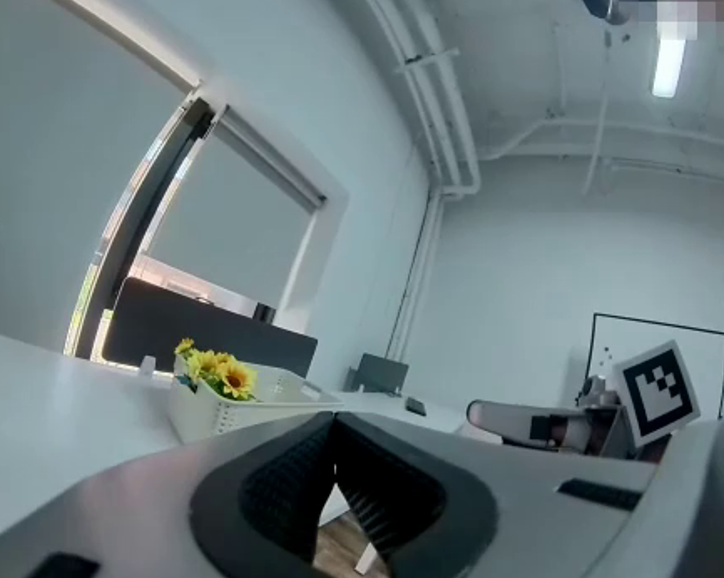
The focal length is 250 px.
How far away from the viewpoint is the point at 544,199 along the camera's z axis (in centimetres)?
213.6

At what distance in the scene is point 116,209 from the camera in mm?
542

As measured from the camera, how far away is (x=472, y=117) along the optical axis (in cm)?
222.7

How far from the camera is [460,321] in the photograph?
2138 millimetres

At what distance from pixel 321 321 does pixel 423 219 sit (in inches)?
60.61

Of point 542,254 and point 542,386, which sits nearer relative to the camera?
point 542,386

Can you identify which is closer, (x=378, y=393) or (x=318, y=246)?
(x=318, y=246)

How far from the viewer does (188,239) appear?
31.47 inches

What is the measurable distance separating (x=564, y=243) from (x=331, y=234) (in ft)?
6.823

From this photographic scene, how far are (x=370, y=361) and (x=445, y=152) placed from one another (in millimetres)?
1768

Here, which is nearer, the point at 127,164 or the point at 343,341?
the point at 127,164

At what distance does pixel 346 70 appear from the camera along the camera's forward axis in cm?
115.6

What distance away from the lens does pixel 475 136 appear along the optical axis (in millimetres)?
2404

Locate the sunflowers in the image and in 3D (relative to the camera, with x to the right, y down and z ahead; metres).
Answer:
(218, 371), at (-0.264, 0.156, 0.410)

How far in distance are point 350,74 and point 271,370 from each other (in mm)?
1559

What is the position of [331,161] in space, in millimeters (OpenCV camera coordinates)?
(-137, -629, 1155)

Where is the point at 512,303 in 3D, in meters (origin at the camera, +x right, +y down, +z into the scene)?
(1.272, 0.116, 2.008)

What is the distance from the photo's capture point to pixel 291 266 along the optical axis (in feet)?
4.166
